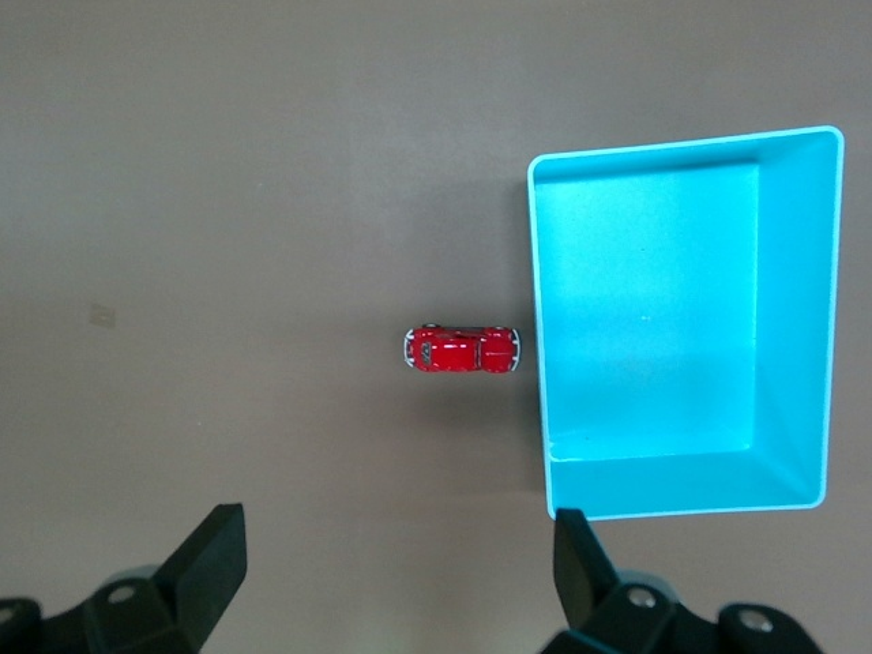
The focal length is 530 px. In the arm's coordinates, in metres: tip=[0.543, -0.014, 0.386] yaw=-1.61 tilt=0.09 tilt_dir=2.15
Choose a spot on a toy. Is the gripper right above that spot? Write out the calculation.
Toy: at (462, 349)
Going straight down, the gripper lands at: (450, 326)
Error right in the image ≈ 0.012 m
Error up in the image ≈ -0.018 m
Image right, in the arm's axes = (cos(yaw), sin(yaw)) = (cos(-1.61), sin(-1.61)) = (-0.039, -0.999)
Image up, in the arm's axes = (-sin(yaw), cos(yaw)) = (0.999, -0.039)
Move = error right * image right + error up * image up = 0.012 * (-0.039, -0.999) + (-0.018) * (0.999, -0.039) = (-0.018, -0.011) m
Target = tip + move = (0.543, -0.014) + (-0.018, -0.011) = (0.525, -0.025) m
Distance to move = sqrt((-0.018)^2 + (-0.011)^2) = 0.021 m
Lined up (within 0.02 m)? 0.021 >= 0.02, so no
